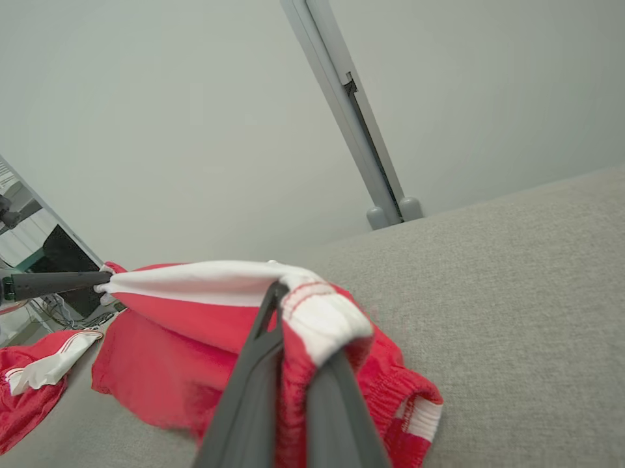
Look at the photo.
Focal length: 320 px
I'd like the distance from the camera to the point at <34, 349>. Looks like 479 mm.
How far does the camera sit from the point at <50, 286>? Its depth is about 280 mm.
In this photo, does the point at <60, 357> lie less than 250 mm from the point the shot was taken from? no
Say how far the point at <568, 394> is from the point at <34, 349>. Approximately 681 mm.
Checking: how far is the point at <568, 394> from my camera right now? Maybe 149 mm.
